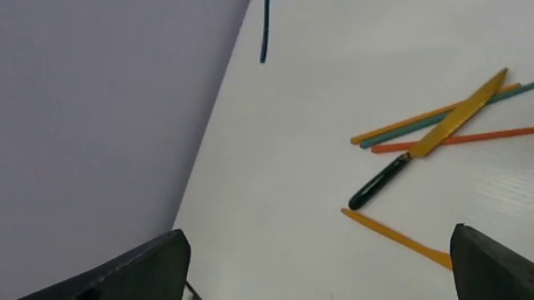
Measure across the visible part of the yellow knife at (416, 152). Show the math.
Actual span ≈ 18.7 cm
Endpoints: (351, 208), (505, 76)
Span in pixels = √((505 − 351)² + (208 − 76)²) = 203 px
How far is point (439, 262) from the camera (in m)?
0.376
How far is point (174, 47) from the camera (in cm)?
75.0
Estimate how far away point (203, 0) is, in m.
0.756
